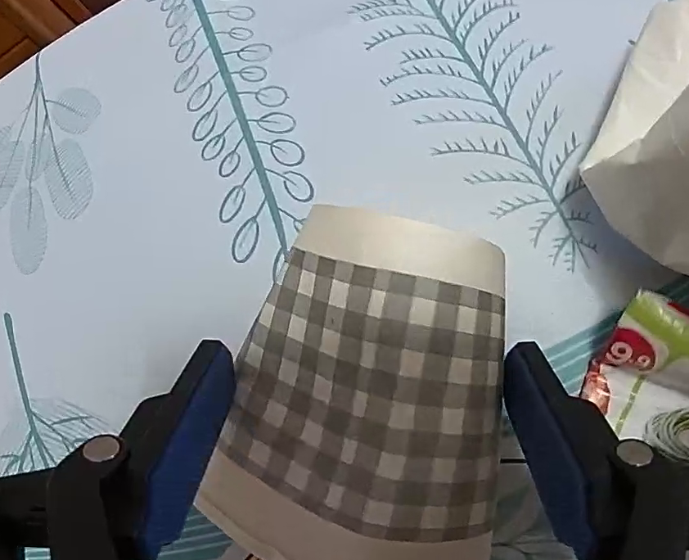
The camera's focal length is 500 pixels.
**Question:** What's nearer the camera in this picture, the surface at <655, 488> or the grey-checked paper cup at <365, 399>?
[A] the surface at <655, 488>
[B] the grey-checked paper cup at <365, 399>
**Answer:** [A] the surface at <655, 488>

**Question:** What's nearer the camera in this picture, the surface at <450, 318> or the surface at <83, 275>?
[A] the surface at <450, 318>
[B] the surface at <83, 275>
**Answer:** [A] the surface at <450, 318>

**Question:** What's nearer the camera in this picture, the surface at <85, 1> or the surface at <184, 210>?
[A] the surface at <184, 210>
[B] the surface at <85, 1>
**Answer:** [A] the surface at <184, 210>

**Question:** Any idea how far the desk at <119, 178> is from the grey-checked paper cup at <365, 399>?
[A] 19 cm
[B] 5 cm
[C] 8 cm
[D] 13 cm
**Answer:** [D] 13 cm

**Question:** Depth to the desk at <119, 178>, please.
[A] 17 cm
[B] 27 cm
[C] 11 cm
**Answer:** [A] 17 cm

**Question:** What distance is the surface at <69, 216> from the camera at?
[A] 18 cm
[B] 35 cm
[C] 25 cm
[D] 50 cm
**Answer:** [A] 18 cm

